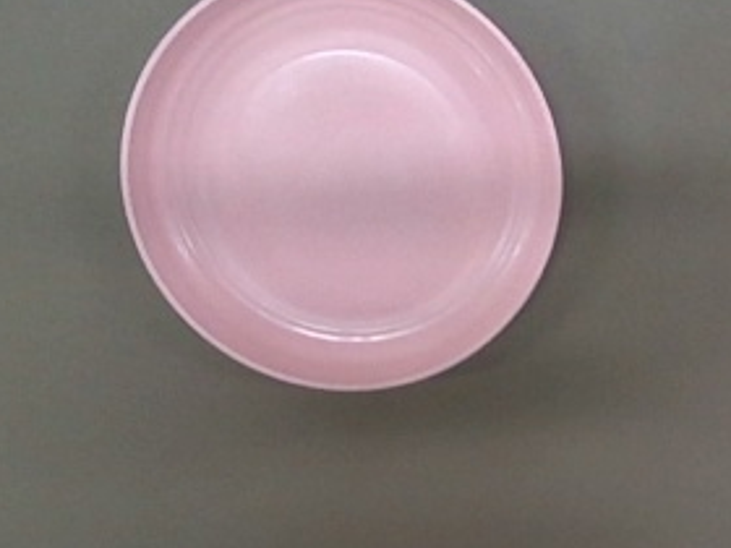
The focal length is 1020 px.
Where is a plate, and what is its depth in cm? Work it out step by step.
Location: (345, 176)
Opposite edges: (124, 174), (559, 174)
Size in pixels = 559 − 124 = 435 px
Real size ≈ 19.7 cm
Distance from the camera = focal length × real size / size in pixels = 1020 × 19.7 / 435 = 46.2 cm
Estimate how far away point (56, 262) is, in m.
0.487
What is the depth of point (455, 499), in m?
0.537
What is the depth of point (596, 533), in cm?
54.8
